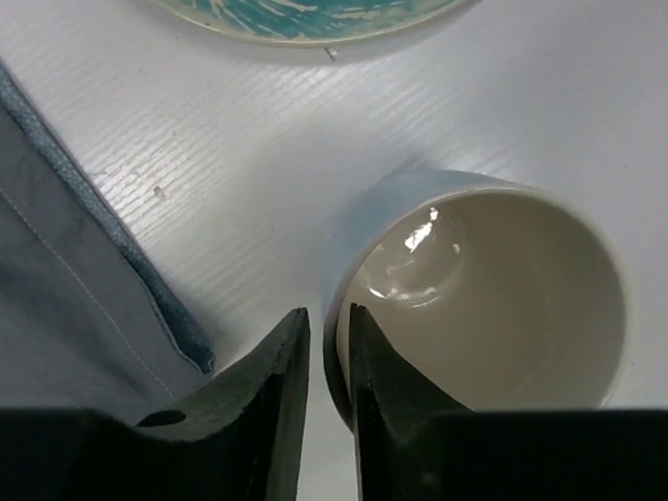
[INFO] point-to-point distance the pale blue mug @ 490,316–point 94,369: 16.8 cm.
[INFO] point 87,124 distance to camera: 21.0 cm.
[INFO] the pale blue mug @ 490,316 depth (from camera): 19.0 cm.
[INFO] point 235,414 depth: 7.7 cm.
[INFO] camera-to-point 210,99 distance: 21.1 cm.
